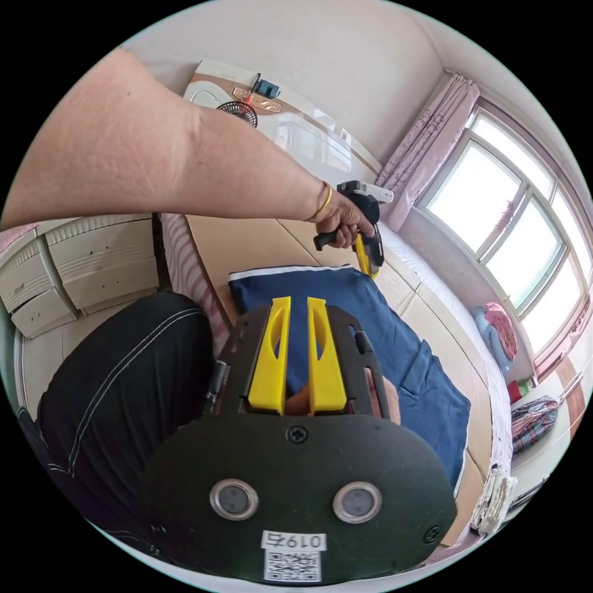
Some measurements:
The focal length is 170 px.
How far away from the viewer does pixel (172,297) sit?
(A) 30 cm
(B) 64 cm

A

how far between pixel (172,297) and pixel (424,246)
(A) 316 cm
(B) 753 cm
(C) 488 cm
(D) 204 cm

A

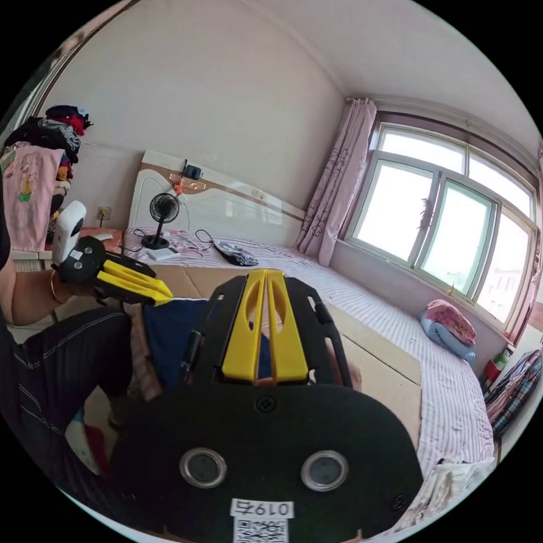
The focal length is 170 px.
How far away from the viewer does pixel (133,203) sit?
(A) 68 cm
(B) 134 cm

B

how far between pixel (361,174) and pixel (173,371)
(A) 588 cm
(B) 364 cm

B

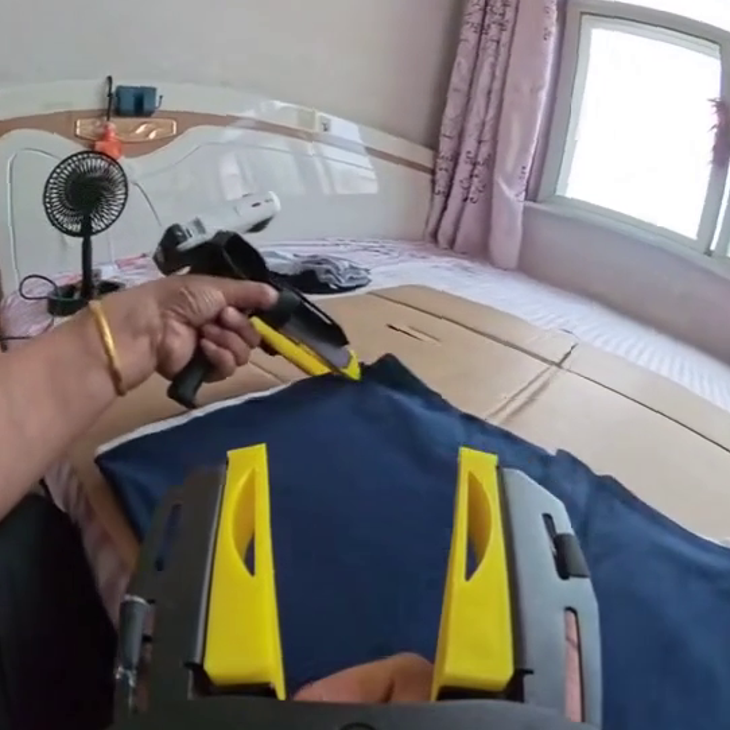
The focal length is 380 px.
How far away from the viewer does pixel (519,295) sit?
(A) 95 cm
(B) 49 cm
(C) 185 cm

C

how far between pixel (434,602) and pixel (519,295)
(A) 382 cm
(B) 182 cm

B

